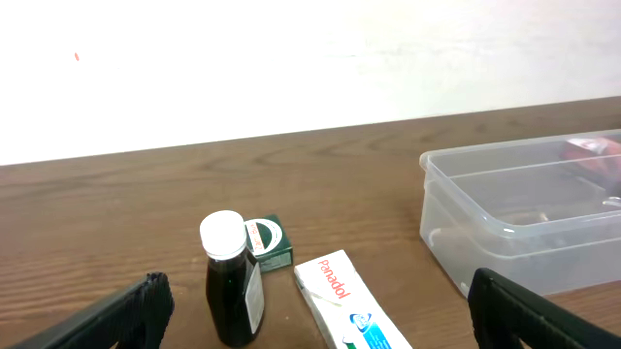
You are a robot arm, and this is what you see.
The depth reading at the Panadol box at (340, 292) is 258 mm.
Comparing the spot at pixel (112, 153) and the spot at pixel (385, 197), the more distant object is the spot at pixel (112, 153).
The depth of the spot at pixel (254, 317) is 249 mm.
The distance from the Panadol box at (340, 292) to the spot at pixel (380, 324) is 41 mm.
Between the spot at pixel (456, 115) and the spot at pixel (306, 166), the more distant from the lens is the spot at pixel (456, 115).
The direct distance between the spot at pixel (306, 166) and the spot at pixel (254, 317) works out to 294 mm.
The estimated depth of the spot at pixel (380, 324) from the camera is 231 mm.
